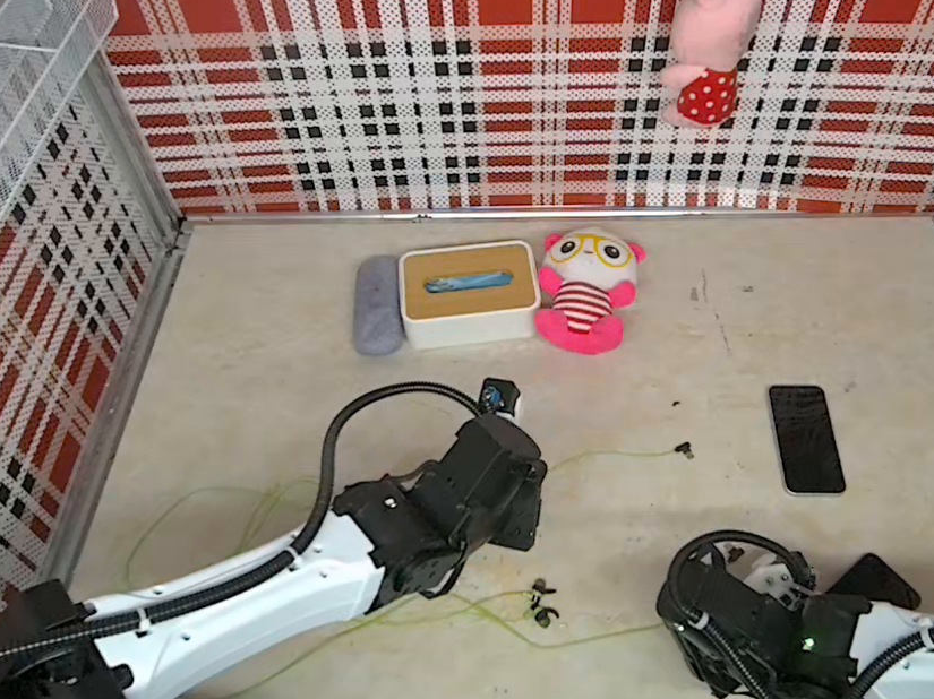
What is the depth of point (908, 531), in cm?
92.5
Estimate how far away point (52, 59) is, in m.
0.795
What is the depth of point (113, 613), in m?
0.455
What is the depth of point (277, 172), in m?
1.226
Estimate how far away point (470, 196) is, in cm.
127.7
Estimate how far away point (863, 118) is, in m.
1.158
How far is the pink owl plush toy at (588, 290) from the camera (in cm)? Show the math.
Edges: (583, 356), (594, 225)
Real size ≈ 18.0 cm
Size in pixels = √((594 − 583)² + (356 − 225)²) = 131 px
Focal length ≈ 830 px
Distance = focal length × real size ÷ size in pixels = 830 × 18.0 ÷ 131 = 114.0 cm
